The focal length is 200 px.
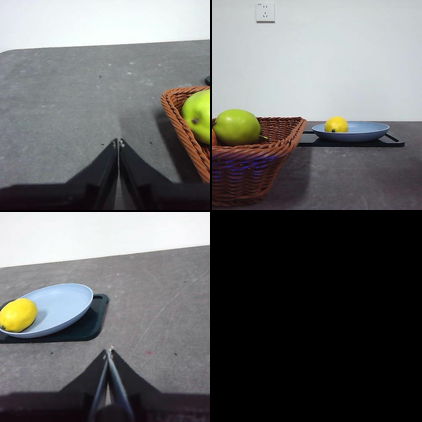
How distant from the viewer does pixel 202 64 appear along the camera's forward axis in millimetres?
547

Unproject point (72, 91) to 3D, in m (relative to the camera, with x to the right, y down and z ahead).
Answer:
(-0.072, -0.029, 0.449)

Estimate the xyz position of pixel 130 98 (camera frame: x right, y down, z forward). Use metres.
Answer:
(0.053, -0.014, 0.415)

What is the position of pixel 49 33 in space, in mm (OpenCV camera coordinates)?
(-192, -249, 706)

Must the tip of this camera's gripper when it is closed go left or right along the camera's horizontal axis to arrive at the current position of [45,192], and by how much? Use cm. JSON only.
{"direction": "left", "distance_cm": 2.5}

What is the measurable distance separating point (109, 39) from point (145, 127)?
492mm

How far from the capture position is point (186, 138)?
210mm

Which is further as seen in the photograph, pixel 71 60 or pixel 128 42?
pixel 128 42

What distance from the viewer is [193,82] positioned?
1.514 feet

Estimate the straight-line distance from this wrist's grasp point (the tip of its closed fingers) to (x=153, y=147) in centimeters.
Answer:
17.5

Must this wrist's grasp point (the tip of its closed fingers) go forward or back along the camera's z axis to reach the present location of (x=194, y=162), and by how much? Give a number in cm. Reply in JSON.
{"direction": "forward", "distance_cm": 5.5}

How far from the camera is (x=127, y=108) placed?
38.2 centimetres

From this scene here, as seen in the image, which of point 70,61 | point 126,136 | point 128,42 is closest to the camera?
point 126,136

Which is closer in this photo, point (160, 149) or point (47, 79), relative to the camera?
point (160, 149)

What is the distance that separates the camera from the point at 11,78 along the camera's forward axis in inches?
20.64

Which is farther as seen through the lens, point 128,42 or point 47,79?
point 128,42

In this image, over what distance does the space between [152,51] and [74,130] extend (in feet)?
1.457

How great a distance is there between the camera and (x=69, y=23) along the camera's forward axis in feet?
2.275

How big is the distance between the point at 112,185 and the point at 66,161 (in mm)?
193

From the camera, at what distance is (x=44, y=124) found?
1.163 ft

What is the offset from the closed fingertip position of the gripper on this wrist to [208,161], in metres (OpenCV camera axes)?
(0.089, 0.026, 0.050)

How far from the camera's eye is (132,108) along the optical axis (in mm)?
382

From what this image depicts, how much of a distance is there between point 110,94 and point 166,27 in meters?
0.445

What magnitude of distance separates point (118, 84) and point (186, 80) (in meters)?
0.167

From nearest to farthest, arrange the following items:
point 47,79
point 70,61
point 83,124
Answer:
point 83,124 < point 47,79 < point 70,61

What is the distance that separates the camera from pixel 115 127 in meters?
0.338

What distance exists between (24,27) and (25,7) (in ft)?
0.212
